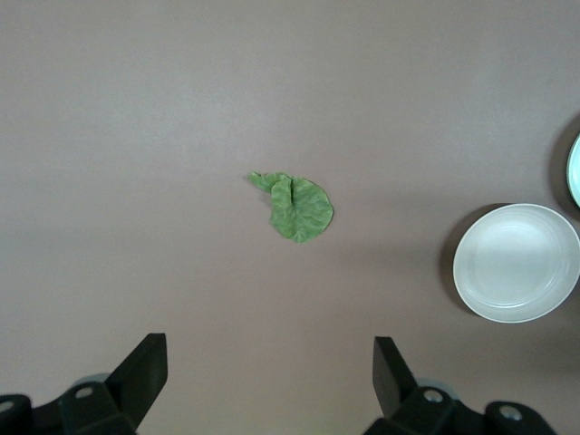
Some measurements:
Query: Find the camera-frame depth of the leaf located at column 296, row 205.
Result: 573mm.
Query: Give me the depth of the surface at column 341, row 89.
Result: 543mm.
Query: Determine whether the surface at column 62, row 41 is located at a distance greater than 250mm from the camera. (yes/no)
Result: Yes.
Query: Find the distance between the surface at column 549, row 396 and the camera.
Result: 613mm.
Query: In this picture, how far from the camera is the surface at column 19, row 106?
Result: 575mm.
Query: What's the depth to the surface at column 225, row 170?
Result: 576mm.
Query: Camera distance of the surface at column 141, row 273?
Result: 617mm.
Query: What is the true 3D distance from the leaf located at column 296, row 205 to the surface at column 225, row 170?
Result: 130mm.
